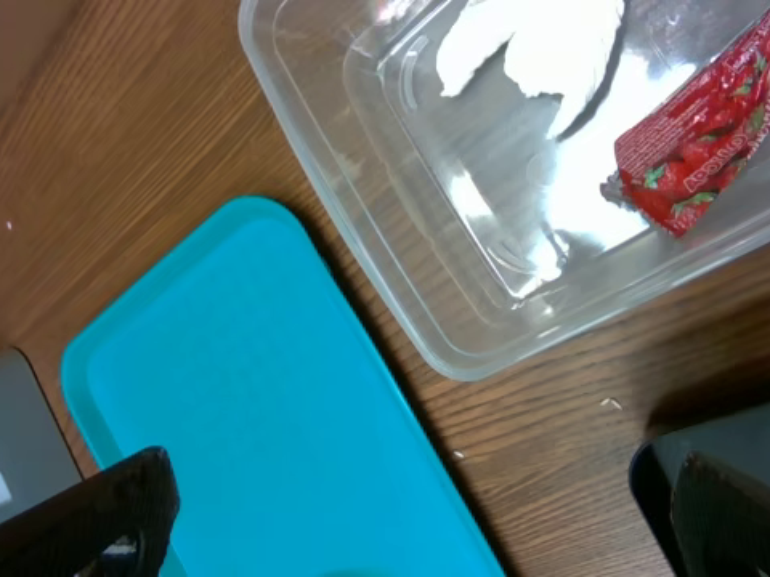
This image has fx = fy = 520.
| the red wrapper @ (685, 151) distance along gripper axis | 14.9 cm. |
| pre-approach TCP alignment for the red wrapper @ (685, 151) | Right 10.9 cm, up 3.3 cm. |
